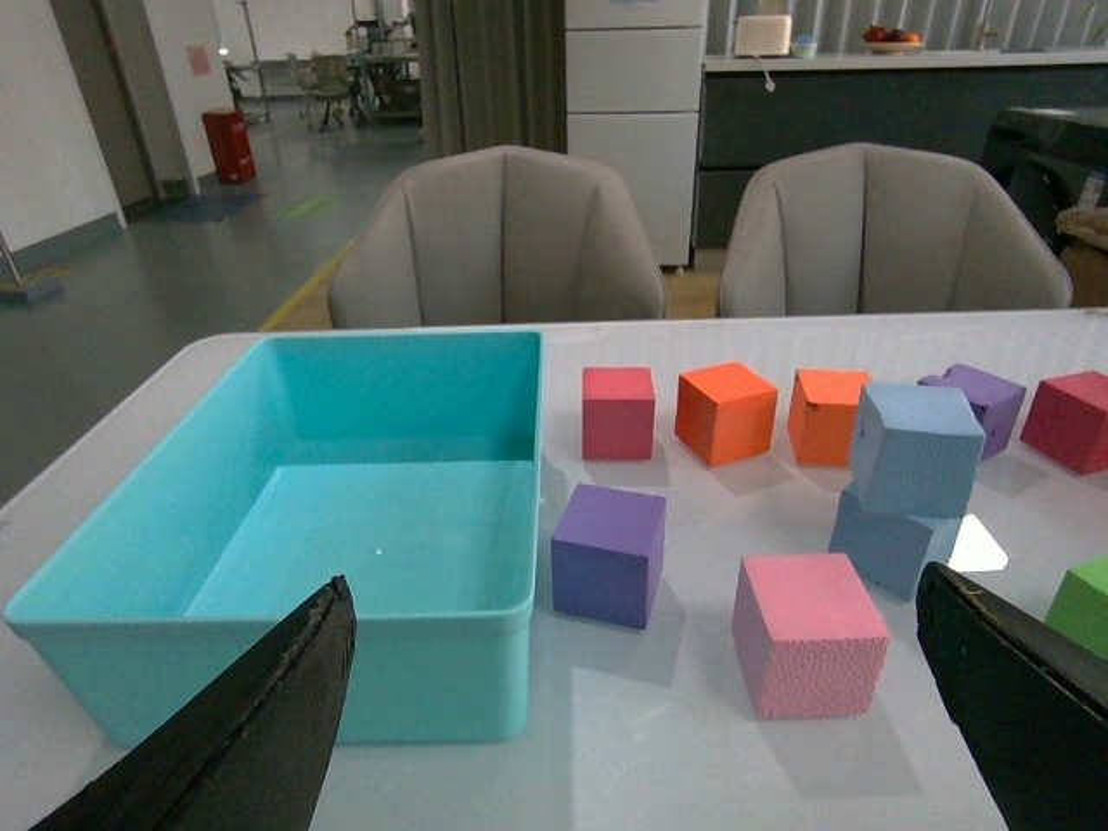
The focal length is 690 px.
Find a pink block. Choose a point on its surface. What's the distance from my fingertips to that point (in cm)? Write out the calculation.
Where the fingertips would meet: pixel (613, 571), depth ≈ 10.2 cm
Pink block: pixel (809, 634), depth ≈ 33.4 cm
Forward = object depth − fingertip depth = 33.4 − 10.2 = 23.2 cm
Right of the fingertips ≈ 11.5 cm
Down from the fingertips ≈ 8.0 cm
Total distance = √(forward² + right² + down²) = √(23.2² + 11.5² + 8.0²) = 27.1 cm
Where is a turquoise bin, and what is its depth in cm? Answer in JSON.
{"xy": [277, 598], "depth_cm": 45.0}
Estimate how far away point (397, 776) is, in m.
0.34
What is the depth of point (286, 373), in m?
0.58
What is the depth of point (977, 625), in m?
0.09
